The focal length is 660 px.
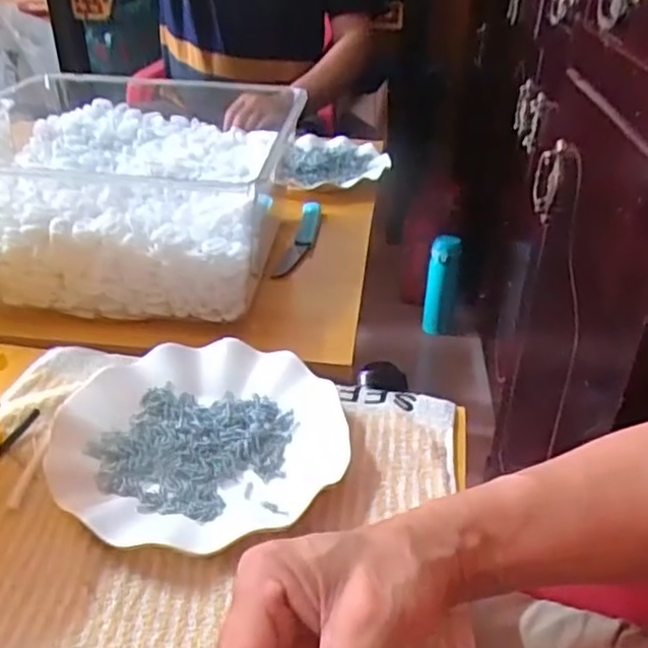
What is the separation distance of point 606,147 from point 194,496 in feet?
1.91

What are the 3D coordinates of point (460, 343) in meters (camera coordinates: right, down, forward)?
(0.305, 0.044, 1.461)

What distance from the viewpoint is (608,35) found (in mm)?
540

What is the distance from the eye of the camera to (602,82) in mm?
663

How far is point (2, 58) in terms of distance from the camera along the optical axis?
6.008ft

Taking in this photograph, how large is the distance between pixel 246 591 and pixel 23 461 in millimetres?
234

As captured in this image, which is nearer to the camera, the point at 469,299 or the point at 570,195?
the point at 570,195

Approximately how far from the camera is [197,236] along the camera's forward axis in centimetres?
51.5

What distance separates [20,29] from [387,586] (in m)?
1.95

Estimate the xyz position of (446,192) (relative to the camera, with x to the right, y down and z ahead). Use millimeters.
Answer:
(309, -332, 1653)

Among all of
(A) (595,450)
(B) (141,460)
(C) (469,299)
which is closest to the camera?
(A) (595,450)

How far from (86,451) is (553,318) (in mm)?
574

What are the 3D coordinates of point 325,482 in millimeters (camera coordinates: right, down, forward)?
(1, 93, 384)

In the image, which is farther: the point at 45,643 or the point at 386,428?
the point at 386,428

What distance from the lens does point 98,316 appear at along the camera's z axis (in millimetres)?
560

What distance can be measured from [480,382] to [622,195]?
2.499 feet

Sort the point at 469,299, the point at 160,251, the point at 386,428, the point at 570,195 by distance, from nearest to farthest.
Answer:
1. the point at 386,428
2. the point at 160,251
3. the point at 570,195
4. the point at 469,299

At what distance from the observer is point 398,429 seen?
45.3 centimetres

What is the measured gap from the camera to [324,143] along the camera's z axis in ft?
3.10

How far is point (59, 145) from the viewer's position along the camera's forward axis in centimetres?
66.7

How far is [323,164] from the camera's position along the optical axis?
2.927 ft

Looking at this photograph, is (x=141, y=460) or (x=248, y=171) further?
(x=248, y=171)

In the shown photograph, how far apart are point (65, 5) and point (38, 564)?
5.165ft
